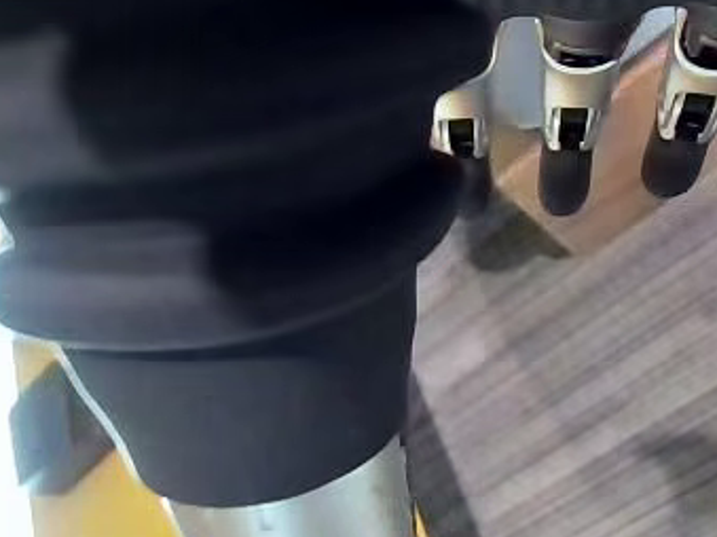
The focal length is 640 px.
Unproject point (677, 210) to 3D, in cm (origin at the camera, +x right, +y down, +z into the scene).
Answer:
(32.8, -6.3, 63.2)

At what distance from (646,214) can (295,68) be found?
67.8 centimetres

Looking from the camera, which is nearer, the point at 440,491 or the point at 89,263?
the point at 89,263

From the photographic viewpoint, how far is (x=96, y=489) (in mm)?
730

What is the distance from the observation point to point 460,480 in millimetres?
698

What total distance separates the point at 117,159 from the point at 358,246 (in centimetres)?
1.9

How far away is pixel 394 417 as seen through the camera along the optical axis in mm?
76

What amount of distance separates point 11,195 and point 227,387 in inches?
0.89

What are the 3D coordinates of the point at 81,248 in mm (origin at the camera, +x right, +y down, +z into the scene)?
(-20, -1, 54)

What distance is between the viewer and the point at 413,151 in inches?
2.49

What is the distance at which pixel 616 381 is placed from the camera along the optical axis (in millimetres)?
618

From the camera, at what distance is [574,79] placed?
0.154 metres

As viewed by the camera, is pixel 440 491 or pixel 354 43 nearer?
pixel 354 43

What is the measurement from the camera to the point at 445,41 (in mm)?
58

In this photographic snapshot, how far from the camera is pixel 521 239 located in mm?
741

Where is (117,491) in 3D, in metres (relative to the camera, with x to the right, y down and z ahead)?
(-0.251, 0.236, 0.708)

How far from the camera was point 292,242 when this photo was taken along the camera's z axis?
0.181 ft

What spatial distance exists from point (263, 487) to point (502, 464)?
0.650m

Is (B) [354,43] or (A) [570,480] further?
(A) [570,480]

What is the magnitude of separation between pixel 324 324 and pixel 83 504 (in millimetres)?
779

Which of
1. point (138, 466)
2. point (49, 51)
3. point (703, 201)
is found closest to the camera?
point (49, 51)

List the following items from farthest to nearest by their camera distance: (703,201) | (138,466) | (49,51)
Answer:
(703,201), (138,466), (49,51)
